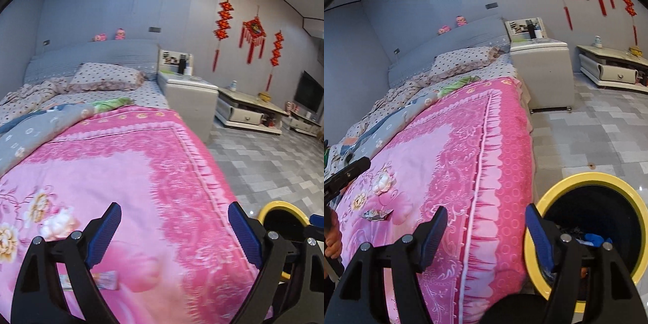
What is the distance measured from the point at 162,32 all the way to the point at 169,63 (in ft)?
1.846

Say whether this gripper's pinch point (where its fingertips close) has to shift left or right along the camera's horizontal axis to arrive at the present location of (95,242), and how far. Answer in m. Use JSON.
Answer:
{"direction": "left", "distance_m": 0.049}

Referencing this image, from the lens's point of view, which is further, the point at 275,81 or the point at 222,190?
the point at 275,81

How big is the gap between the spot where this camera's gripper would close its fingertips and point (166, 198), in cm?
19.4

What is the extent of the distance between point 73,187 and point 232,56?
2.702m

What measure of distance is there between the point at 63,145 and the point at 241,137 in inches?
76.05

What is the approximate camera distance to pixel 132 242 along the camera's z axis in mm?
239

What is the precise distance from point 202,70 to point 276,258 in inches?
98.93

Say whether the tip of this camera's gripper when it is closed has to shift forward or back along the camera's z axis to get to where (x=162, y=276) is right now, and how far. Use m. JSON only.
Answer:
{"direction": "forward", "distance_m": 0.057}

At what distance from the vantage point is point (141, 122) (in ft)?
1.996

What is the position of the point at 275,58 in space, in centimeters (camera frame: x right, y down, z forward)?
(209.8, -200.3, 180.3)

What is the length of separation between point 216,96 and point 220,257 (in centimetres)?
125.3

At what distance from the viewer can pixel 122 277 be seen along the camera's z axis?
0.181m

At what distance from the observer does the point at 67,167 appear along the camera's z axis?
385 millimetres

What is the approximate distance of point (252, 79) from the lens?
6.961 ft

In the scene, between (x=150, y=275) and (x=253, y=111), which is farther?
(x=253, y=111)

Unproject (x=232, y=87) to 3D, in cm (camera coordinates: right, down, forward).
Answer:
(110.0, -118.8, 203.2)

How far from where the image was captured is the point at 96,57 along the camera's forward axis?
1.450 meters

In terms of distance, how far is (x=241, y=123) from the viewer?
1.888 m

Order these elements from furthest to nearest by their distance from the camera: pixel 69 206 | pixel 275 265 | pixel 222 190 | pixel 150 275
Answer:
pixel 222 190
pixel 69 206
pixel 150 275
pixel 275 265

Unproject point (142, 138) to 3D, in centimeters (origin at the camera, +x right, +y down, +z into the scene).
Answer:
(-6.5, -7.9, 50.9)

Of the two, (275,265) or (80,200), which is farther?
(80,200)

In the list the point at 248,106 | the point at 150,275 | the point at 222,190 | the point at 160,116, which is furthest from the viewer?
the point at 248,106

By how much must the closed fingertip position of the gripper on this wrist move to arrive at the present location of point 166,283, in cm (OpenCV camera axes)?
(-1.0, 14.8, 4.6)

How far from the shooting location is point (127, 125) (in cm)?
58.1

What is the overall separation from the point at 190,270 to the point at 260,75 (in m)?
3.106

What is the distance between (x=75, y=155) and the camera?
0.434m
